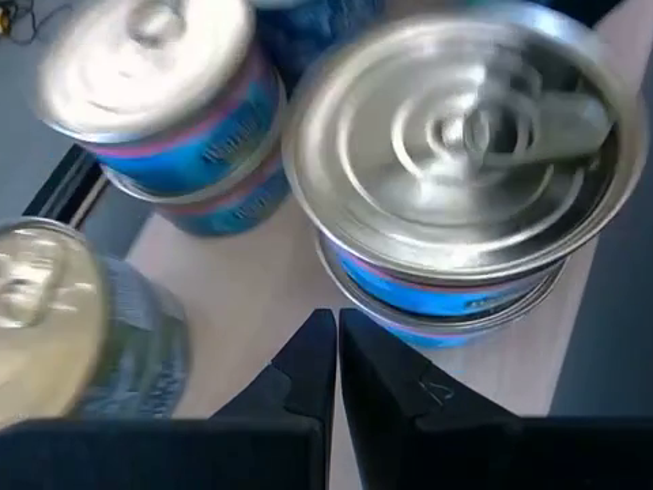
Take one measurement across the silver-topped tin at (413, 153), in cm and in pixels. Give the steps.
True size ≈ 8.8 cm
Opposite edges: (285, 169), (643, 125)
Size in the image = √((643 - 285)² + (169 - 125)²) = 361 px
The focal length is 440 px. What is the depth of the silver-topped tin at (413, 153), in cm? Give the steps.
Distance from the camera = focal length × true size / size in the image = 440 × 8.8 / 361 = 10.7 cm
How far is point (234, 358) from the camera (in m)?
0.190
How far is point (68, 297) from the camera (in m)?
0.146
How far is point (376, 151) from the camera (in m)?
0.116
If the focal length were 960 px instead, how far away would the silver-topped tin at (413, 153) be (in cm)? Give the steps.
Distance from the camera = focal length × true size / size in the image = 960 × 8.8 / 361 = 23.4 cm
